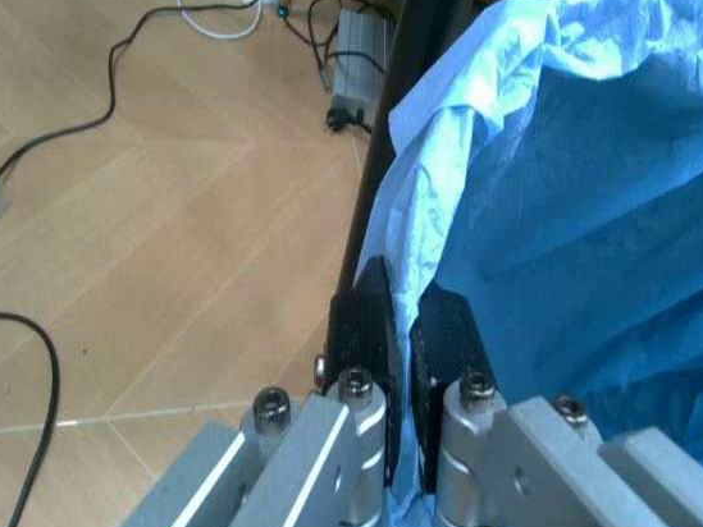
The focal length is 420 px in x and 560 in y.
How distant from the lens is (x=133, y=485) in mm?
500

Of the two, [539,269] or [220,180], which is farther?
[220,180]

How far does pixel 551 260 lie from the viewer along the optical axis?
204mm

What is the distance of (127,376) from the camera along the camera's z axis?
559 millimetres

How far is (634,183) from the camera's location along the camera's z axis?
0.173 m

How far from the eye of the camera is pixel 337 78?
0.893 metres

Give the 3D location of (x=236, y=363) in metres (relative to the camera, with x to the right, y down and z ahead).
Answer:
(-0.164, 0.109, 0.596)

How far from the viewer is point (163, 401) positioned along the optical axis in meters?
0.553

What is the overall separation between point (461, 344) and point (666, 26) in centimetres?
10.6

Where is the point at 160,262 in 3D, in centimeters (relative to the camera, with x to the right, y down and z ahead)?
(-29.5, 0.0, 65.1)

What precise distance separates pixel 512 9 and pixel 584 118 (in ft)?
0.201

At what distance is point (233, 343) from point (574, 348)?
0.488m

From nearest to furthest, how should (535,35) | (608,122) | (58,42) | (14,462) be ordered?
(535,35) < (608,122) < (14,462) < (58,42)

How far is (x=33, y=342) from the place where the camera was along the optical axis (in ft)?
1.833

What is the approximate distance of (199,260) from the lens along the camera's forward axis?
665 millimetres

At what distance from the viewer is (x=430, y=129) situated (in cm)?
10.5

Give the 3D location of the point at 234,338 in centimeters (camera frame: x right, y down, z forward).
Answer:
(-17.0, 8.3, 61.4)

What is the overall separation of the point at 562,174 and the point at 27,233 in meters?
0.737

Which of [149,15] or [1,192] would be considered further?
[149,15]

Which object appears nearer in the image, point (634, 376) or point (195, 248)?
point (634, 376)

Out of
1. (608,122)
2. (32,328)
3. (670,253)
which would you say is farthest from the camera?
(32,328)

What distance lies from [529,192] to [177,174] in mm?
684

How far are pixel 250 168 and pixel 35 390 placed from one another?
0.417 m
